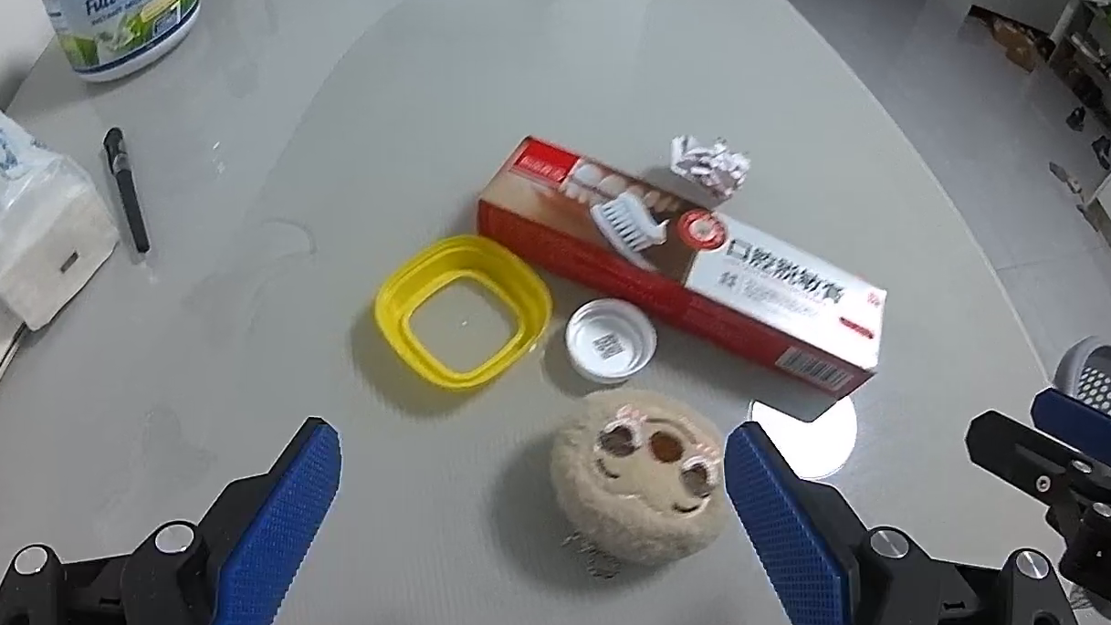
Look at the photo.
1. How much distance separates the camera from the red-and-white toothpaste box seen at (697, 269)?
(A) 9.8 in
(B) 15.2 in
(A)
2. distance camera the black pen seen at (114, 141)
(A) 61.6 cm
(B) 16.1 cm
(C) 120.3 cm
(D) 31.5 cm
(D)
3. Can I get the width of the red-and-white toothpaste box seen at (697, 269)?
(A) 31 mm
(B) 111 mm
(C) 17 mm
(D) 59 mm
(D)
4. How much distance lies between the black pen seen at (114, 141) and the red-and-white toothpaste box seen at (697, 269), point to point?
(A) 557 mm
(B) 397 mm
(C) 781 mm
(B)
